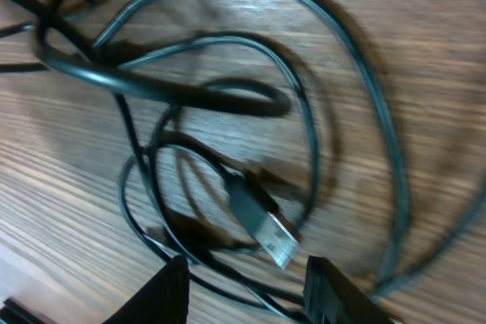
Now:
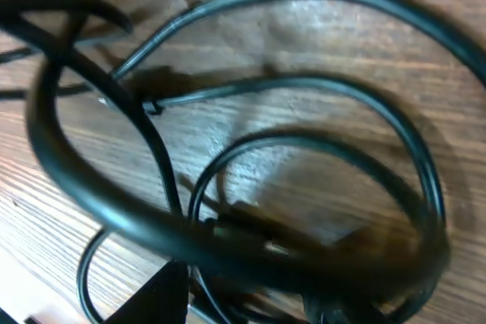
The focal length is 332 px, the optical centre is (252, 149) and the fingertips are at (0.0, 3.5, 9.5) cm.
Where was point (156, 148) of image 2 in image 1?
[121, 105]
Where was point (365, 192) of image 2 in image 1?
[274, 131]
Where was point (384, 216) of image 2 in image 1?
[289, 148]
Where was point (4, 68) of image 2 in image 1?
out of view
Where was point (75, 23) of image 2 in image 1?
out of view
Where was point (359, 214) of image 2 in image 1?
[272, 150]
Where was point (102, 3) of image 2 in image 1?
out of view
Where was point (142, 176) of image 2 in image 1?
[112, 138]
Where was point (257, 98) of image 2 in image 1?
[197, 63]
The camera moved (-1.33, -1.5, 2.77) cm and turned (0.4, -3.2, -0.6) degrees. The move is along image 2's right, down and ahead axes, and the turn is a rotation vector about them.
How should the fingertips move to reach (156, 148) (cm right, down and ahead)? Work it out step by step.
In image 1: (121, 105)
Lens distortion: small
With the camera's turn undone = (121, 105) rotated by (-0.4, 3.2, 0.6) degrees = (143, 107)
Disparity in y = 107 - 148 = -41 px
Pixels from centre = 107 - 149 = -42 px
Depth = (focal length · move down - pixels from centre · move ahead) / disparity = (332 · (-1.5) - (-42) · 2.77) / (-41) = (-498 - (-116.34)) / (-41) = -381.66 / (-41) = 9.3 cm
Right of the camera = (x - centre x) · depth / focal length = (156 - 252) · 9.3 / 332 = -2.7 cm
Down from the camera = (y - centre y) · depth / focal length = (148 - 149) · 9.3 / 332 = 0.0 cm
From the fingertips = (right, down, depth) - fingertips = (-2.7, 0.0, 9.3) - (0.0, 3.5, 9.5) = (-2.7, -3.5, -0.2) cm
If I closed now, would that point be between the fingertips? no
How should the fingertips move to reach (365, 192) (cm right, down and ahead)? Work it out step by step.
In image 1: (274, 131)
Lens distortion: small
With the camera's turn undone = (274, 131) rotated by (-0.4, 3.2, 0.6) degrees = (293, 134)
Disparity in x = 293 - 365 = -72 px
Pixels from centre = 293 - 252 = 41 px
Depth = (focal length · move right - pixels from centre · move ahead) / disparity = (332 · (-1.33) - 41 · 2.77) / (-72) = (-441.56 - 113.57) / (-72) = -555.13 / (-72) = 7.7 cm
Right of the camera = (x - centre x) · depth / focal length = (365 - 252) · 7.7 / 332 = 2.6 cm
Down from the camera = (y - centre y) · depth / focal length = (192 - 149) · 7.7 / 332 = 1.0 cm
From the fingertips = (right, down, depth) - fingertips = (2.6, 1.0, 7.7) - (0.0, 3.5, 9.5) = (2.6, -2.5, -1.8) cm
If I closed now, would that point be between the fingertips? no
